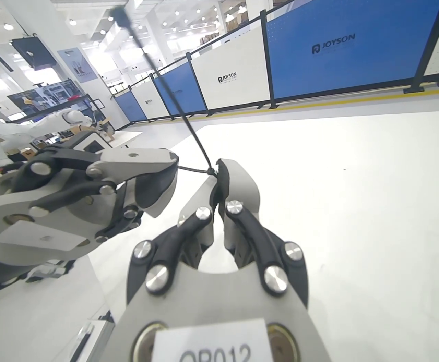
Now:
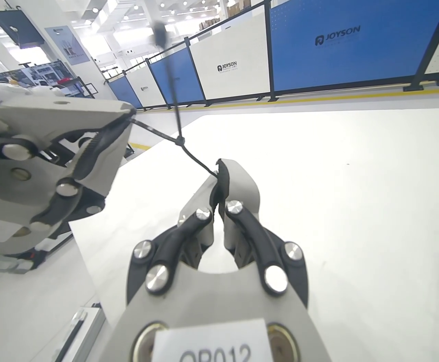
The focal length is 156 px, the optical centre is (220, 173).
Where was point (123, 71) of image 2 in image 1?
[129, 86]
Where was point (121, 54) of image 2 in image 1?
[126, 70]
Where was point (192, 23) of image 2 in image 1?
[193, 39]
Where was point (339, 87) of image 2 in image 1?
[339, 92]
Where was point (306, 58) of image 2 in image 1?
[303, 66]
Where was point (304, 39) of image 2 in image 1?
[301, 49]
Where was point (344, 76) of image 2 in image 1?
[343, 81]
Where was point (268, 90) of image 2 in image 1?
[268, 98]
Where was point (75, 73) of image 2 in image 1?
[84, 90]
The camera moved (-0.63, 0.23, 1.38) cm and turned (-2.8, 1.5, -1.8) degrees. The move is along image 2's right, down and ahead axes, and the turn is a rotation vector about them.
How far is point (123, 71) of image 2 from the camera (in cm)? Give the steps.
Same point in image 1: (129, 86)
Lens distortion: small
Without the rotation = (129, 86) rotated by (2.8, -1.5, 1.8) degrees = (124, 71)
Disparity in x = 124 - 123 = 1 px, too small to triangulate
Depth by eye ≈ 362.1 cm
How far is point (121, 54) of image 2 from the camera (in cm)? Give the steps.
Same point in image 1: (126, 70)
Lens distortion: small
Without the rotation = (126, 70) rotated by (2.8, -1.5, 1.8) degrees = (120, 54)
Disparity in x = 120 - 121 = -1 px, too small to triangulate
Depth by eye ≈ 446.1 cm
